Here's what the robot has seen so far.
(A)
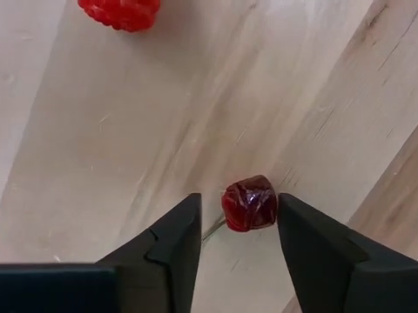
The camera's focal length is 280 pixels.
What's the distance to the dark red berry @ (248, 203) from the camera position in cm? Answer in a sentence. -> The dark red berry @ (248, 203) appears at a camera distance of 10.3 cm.
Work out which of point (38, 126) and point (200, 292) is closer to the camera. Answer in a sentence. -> Of point (38, 126) and point (200, 292), the one in front from the camera's view is point (38, 126).
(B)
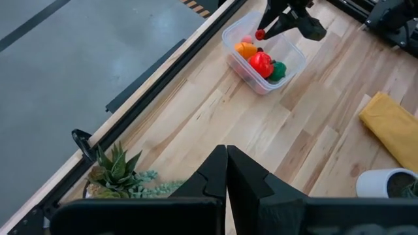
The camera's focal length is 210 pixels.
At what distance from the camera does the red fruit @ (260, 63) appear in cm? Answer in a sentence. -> The estimated depth of the red fruit @ (260, 63) from the camera is 46.8 cm.
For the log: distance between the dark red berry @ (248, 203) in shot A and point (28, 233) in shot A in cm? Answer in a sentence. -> Between the dark red berry @ (248, 203) in shot A and point (28, 233) in shot A, the distance is 8.8 cm.
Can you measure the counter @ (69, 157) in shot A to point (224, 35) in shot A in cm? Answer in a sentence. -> The counter @ (69, 157) in shot A and point (224, 35) in shot A sit about 7.0 cm from each other.
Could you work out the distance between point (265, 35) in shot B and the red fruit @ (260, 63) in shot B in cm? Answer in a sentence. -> The distance of point (265, 35) in shot B from the red fruit @ (260, 63) in shot B is about 8.0 cm.
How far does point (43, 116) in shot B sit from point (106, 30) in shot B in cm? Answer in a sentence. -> Point (43, 116) in shot B lies at a distance from point (106, 30) in shot B of about 74.2 cm.
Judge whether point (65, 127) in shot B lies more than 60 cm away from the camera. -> Yes.
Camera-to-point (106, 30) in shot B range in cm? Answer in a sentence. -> From the lens, point (106, 30) in shot B is about 155.8 cm away.
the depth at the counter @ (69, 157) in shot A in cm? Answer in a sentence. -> In camera coordinates, the counter @ (69, 157) in shot A has a depth of 10.5 cm.
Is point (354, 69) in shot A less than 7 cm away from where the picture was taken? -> No.
